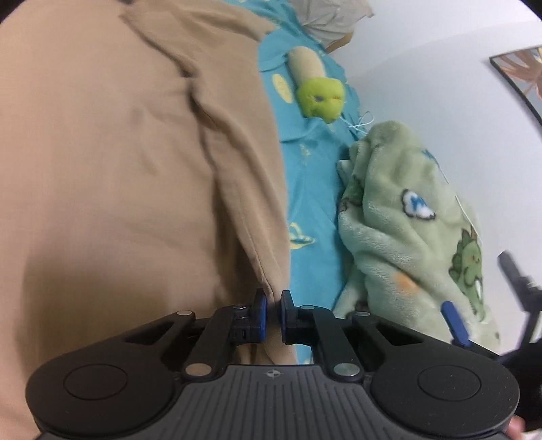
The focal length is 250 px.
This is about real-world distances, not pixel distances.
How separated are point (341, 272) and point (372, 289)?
0.062m

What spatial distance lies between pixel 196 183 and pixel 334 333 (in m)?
0.150

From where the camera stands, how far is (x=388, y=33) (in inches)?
33.98

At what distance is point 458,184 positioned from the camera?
692mm

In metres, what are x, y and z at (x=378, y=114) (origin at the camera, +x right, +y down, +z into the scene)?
(0.479, -0.558, 0.991)

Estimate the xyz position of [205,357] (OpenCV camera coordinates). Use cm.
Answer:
(-2.0, 3.5, 6.4)

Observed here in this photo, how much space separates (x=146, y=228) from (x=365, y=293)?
337 mm

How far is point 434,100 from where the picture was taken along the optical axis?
0.800 metres

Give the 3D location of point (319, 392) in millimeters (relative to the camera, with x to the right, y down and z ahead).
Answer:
(11, 37, 51)

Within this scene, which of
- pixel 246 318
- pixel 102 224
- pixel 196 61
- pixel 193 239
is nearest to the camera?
pixel 246 318

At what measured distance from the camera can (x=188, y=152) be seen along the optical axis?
7.31 inches

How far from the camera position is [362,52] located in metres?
1.002

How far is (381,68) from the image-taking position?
1.029 m

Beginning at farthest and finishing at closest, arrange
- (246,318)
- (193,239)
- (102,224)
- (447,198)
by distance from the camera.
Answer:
(447,198), (193,239), (102,224), (246,318)

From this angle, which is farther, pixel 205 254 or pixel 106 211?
pixel 205 254

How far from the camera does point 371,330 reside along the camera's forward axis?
0.260 feet

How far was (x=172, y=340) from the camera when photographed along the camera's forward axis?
7.2cm

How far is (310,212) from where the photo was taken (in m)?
0.368

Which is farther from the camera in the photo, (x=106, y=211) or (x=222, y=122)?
(x=222, y=122)

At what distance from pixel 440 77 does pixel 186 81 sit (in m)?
1.172

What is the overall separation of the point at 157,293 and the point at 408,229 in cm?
34.5

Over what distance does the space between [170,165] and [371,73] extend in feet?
4.414

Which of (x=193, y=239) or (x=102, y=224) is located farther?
(x=193, y=239)
